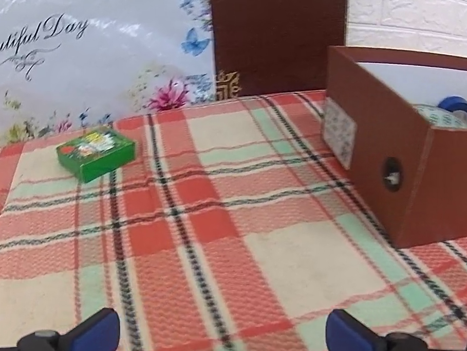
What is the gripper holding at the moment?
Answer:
The gripper isn't holding anything; its fingers are open and apart.
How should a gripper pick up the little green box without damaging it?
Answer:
Grip it gently by two opposite sides so it doesn't get crushed.
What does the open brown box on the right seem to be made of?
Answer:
Cardboard
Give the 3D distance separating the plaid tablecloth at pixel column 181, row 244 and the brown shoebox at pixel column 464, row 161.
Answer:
210 mm
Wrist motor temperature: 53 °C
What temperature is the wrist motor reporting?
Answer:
The wrist motor is reporting 53 °C.
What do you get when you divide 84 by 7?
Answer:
Dividing 84 by 7 gives 12.
